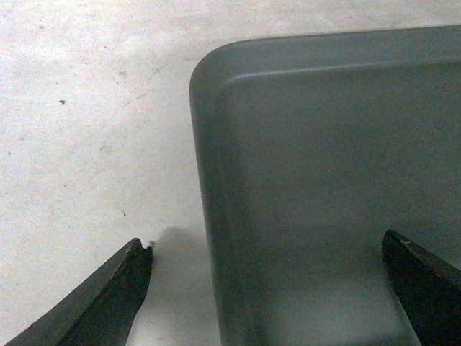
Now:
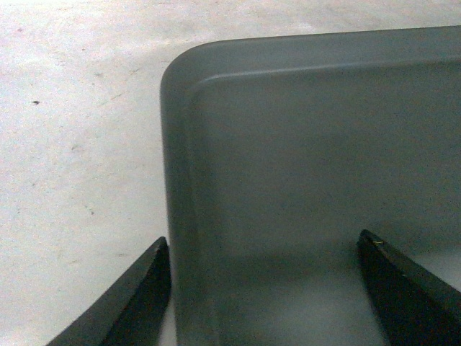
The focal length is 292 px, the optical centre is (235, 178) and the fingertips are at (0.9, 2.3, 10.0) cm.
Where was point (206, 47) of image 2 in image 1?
[231, 46]
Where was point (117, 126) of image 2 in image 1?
[144, 126]
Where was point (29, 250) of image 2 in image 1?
[66, 251]
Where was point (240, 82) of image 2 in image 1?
[267, 82]
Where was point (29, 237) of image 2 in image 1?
[65, 238]
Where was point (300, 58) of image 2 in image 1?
[321, 58]
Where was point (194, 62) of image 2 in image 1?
[220, 61]
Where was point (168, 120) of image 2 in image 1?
[198, 120]
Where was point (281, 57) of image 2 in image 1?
[304, 56]
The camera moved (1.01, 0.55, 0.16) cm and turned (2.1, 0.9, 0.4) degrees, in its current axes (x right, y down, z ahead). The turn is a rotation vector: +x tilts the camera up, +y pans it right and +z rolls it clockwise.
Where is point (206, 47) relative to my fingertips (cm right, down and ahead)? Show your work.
Match in image 1: (231, 46)
Lens distortion: small
Without the rotation = (231, 46) rotated by (-2.1, -0.9, -0.4) degrees = (226, 59)
Disparity in x = 226 − 206 = 20 px
Pixels from centre = 226 − 235 = -9 px
Depth = (focal length × move right − pixels from centre × move ahead) / disparity = (292 × 1.01 − (-9) × 0.16) / 20 = (294.92 − (-1.44)) / 20 = 296.36 / 20 = 14.8 cm
Right of the camera = (x − centre x) × depth / focal length = (206 − 235) × 14.8 / 292 = -1.5 cm
Down from the camera = (y − centre y) × depth / focal length = (47 − 178) × 14.8 / 292 = -6.6 cm
Offset = (right, down, depth) − fingertips = (-1.5, -6.6, 14.8) − (0.9, 2.3, 10.0) = (-2.4, -8.9, 4.8) cm
Would the fingertips close on that exact spot? no
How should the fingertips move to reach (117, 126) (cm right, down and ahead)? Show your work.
Match in image 1: (144, 126)
Lens distortion: small
Without the rotation = (144, 126) rotated by (-2.1, -0.9, -0.4) degrees = (139, 137)
Disparity in x = 139 − 117 = 22 px
Pixels from centre = 139 − 235 = -96 px
Depth = (focal length × move right − pixels from centre × move ahead) / disparity = (292 × 1.01 − (-96) × 0.16) / 22 = (294.92 − (-15.36)) / 22 = 310.28 / 22 = 14.1 cm
Right of the camera = (x − centre x) × depth / focal length = (117 − 235) × 14.1 / 292 = -5.7 cm
Down from the camera = (y − centre y) × depth / focal length = (126 − 178) × 14.1 / 292 = -2.5 cm
Offset = (right, down, depth) − fingertips = (-5.7, -2.5, 14.1) − (0.9, 2.3, 10.0) = (-6.6, -4.8, 4.1) cm
Would the fingertips close on that exact spot? no
